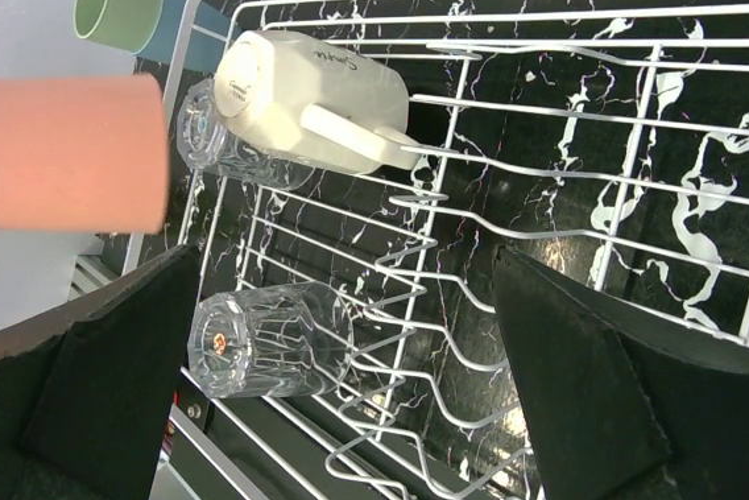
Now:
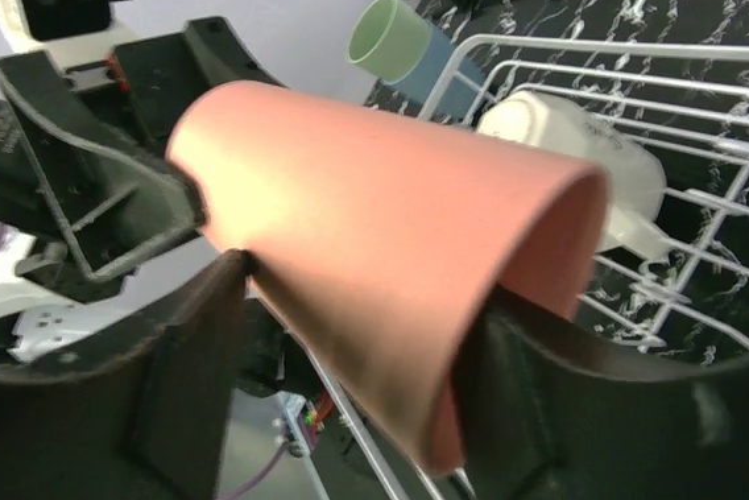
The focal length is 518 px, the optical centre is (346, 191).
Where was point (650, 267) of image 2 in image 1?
[416, 174]
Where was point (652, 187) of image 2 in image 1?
[400, 100]
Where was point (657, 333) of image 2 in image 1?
[429, 234]
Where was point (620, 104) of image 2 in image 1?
[361, 26]
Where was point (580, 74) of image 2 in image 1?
[323, 2]
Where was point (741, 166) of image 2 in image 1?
[463, 62]
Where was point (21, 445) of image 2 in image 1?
on the gripper
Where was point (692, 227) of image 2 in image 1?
[441, 128]
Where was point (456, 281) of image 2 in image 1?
moved
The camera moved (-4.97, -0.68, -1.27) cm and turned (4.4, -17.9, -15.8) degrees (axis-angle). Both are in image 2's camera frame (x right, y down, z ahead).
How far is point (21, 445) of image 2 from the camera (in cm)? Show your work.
Same point in image 1: it moves with the camera, so can't triangulate
Estimated depth: about 5.1 cm
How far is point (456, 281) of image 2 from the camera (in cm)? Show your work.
Same point in image 1: it moved, so can't triangulate
Estimated depth: about 10.0 cm
